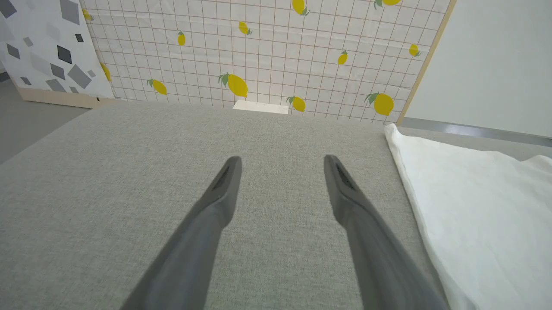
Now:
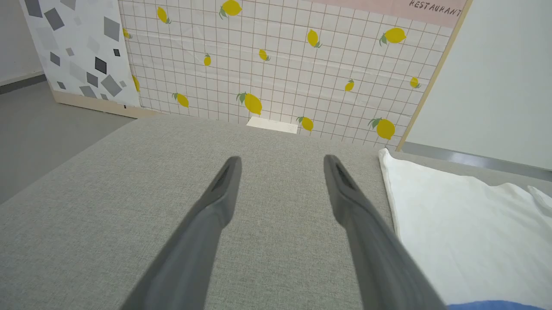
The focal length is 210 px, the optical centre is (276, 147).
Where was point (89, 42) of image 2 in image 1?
[48, 29]
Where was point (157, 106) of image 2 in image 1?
[132, 95]
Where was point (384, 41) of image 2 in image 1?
[379, 4]
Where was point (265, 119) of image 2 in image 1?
[252, 101]
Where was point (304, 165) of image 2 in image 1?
[295, 150]
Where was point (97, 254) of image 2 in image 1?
[5, 299]
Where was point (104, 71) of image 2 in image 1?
[69, 61]
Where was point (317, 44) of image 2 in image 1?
[304, 12]
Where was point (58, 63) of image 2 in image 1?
[17, 56]
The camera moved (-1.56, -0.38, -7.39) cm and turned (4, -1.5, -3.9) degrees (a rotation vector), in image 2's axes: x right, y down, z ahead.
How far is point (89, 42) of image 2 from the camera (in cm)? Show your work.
Same point in image 1: (48, 29)
Lens distortion: too large to triangulate
Depth by eye: about 88.8 cm
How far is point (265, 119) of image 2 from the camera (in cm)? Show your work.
Same point in image 1: (252, 101)
Lens distortion: small
Corrected for the turn = (252, 101) rotated by (-4, 1.5, 3.9) degrees = (260, 115)
Shift in x = 260 - 265 = -5 px, too small to triangulate
Depth by eye: about 96.7 cm
